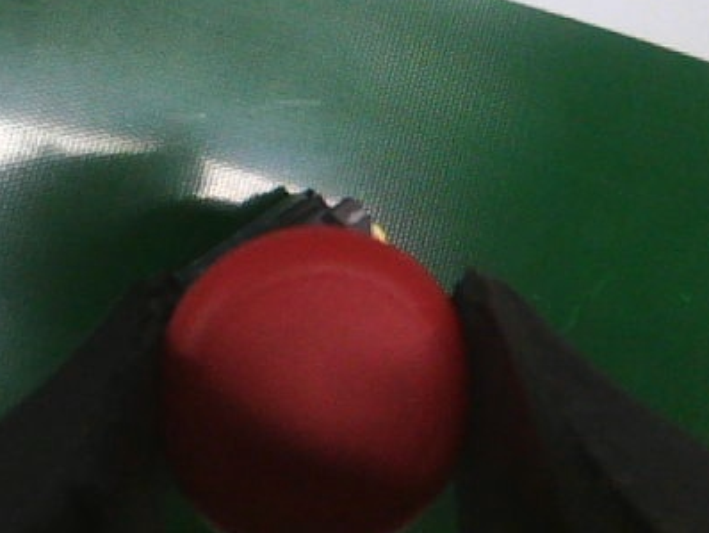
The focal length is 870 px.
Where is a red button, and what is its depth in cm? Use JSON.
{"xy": [314, 362], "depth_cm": 10.6}
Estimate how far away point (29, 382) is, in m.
0.17
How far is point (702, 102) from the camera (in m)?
0.20
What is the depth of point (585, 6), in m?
0.27
